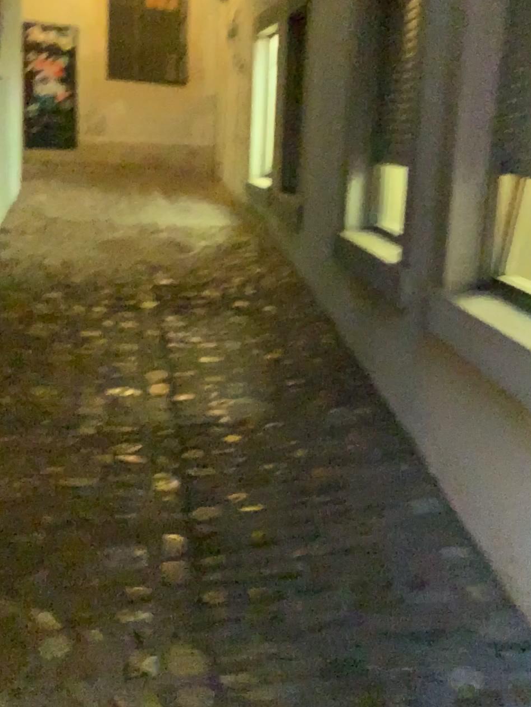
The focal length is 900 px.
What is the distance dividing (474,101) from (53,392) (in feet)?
5.98

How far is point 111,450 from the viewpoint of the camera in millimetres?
2913

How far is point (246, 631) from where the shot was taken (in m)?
2.05

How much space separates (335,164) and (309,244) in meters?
0.59

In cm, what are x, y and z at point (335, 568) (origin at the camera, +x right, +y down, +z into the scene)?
(18, 54, 229)

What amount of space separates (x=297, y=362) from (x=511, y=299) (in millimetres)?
1387

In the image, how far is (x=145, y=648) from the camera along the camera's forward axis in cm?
198

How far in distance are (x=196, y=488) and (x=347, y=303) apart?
132 cm

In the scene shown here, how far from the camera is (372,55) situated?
11.5ft

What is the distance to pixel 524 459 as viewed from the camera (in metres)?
2.00

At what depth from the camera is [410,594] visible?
2178 millimetres

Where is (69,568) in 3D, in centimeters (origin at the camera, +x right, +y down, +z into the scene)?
(-47, 52, 225)

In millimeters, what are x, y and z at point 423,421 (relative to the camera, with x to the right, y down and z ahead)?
(476, 204, 2698)

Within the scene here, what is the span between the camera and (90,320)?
4255mm

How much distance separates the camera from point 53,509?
8.26ft

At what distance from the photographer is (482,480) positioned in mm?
2242
